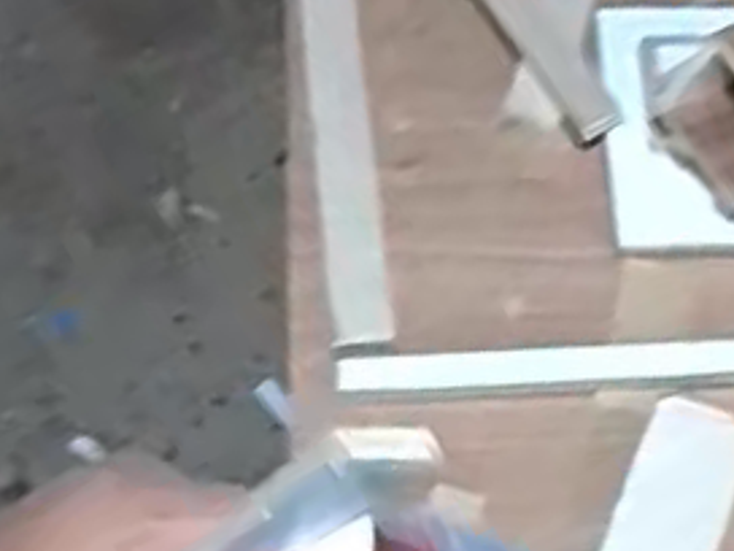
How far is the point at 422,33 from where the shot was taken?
36.28 inches

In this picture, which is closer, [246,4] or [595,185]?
[595,185]

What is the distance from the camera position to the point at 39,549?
32.9 centimetres

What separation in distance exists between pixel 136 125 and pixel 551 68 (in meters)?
0.911

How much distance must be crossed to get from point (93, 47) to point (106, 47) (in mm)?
16

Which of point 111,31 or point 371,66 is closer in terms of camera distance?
point 371,66

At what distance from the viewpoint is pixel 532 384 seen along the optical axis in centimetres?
79.8

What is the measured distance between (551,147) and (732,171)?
4.29 inches

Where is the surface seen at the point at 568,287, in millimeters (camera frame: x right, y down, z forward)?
(112, 7, 832)

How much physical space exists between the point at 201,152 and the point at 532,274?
0.910 meters

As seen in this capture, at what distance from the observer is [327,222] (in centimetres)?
84.4

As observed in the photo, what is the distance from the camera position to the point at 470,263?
84.2 cm

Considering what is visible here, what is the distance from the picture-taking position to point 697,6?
905 millimetres

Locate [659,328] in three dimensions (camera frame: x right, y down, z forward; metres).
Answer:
(0.160, 0.029, 0.813)

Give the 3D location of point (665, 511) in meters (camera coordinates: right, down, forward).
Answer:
(0.153, 0.121, 0.763)

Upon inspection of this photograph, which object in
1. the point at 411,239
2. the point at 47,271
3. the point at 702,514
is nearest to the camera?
the point at 702,514

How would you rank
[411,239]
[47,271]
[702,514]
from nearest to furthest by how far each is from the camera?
[702,514] < [411,239] < [47,271]

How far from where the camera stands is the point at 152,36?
1768 mm

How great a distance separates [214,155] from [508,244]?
884mm

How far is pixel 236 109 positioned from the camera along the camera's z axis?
171.7 centimetres

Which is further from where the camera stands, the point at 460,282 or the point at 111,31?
the point at 111,31

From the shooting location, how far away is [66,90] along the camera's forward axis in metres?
1.749
